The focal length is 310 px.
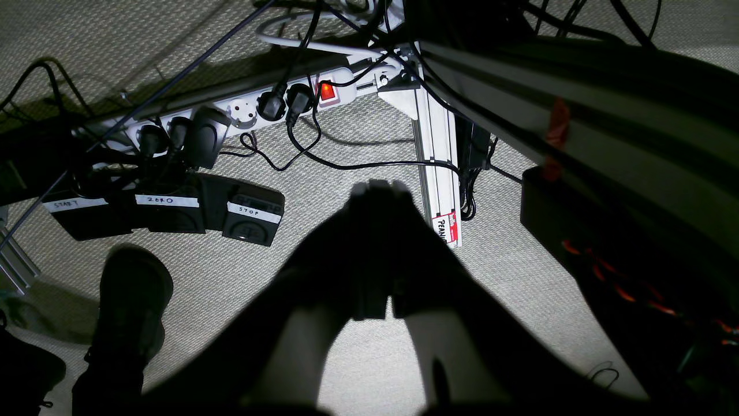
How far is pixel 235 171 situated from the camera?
0.575m

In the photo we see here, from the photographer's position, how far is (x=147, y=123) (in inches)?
17.86

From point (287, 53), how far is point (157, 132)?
22.5cm

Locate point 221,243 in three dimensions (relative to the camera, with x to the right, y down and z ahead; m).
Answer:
(-0.324, 0.068, 0.660)

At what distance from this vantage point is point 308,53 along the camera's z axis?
0.453m

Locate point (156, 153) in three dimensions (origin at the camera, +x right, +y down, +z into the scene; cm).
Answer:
(-33.1, -8.7, 47.0)

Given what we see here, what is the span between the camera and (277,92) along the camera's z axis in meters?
0.434

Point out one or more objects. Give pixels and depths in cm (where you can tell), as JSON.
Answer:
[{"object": "white power strip", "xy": [242, 112], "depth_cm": 45.6}, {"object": "aluminium frame leg", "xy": [437, 173]}, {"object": "dark shoe", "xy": [135, 297]}]

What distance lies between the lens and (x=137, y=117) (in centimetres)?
45.2

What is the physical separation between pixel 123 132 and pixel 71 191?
5.04 inches

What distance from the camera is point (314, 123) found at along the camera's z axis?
55.0cm

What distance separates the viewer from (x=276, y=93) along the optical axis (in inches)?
17.07

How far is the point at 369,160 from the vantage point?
1.970 ft

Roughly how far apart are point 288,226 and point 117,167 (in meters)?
0.294
